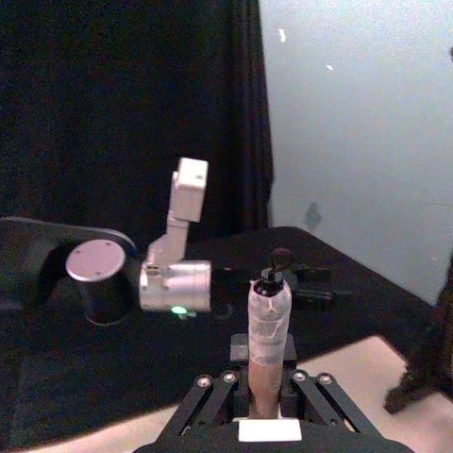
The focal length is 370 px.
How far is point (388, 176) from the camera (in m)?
0.648
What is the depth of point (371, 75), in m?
0.640
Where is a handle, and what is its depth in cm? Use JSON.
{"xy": [268, 326], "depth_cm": 12.0}
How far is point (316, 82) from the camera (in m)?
0.779
